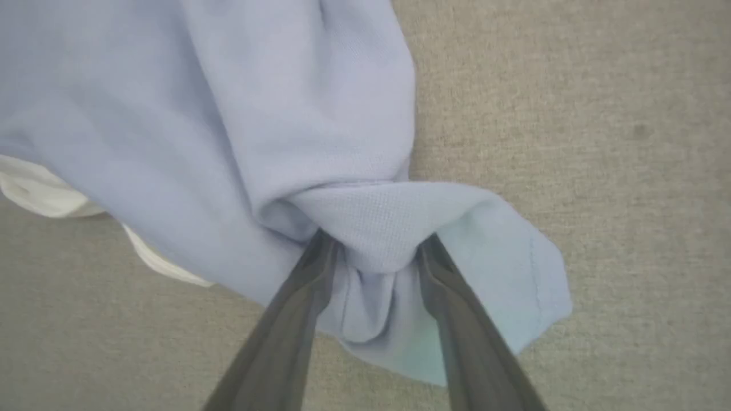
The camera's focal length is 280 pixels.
1. Let me know the depth of the spot at pixel (501, 135).
a. 12.3 cm
b. 6.3 cm
a.
2. Which is more close to camera, the spot at pixel (214, 343) or the spot at pixel (678, 137)?
a. the spot at pixel (678, 137)
b. the spot at pixel (214, 343)
a.
3. Checking: how far is the spot at pixel (459, 20) from my camera right now?
a. 6.4 cm
b. 13.5 cm
b.
4. Could you work out the distance between the spot at pixel (678, 137) and the spot at pixel (607, 186)?
a. 3.5 cm
b. 1.7 cm
c. 0.4 cm
d. 0.8 cm
a.
5. distance camera the spot at pixel (607, 186)
a. 11.3 cm
b. 7.8 cm
c. 5.4 cm
d. 3.8 cm
a.
6. Tell me the distance from the viewpoint to the spot at pixel (202, 313).
a. 8.0 cm
b. 15.9 cm
b.
7. Need depth of the spot at pixel (435, 76) from the camera.
a. 6.0 cm
b. 28.8 cm
c. 13.2 cm
d. 2.8 cm
c.
8. Distance of the spot at pixel (202, 313) relative to the spot at pixel (501, 135)?
a. 7.4 cm
b. 4.7 cm
c. 18.2 cm
d. 11.6 cm
c.
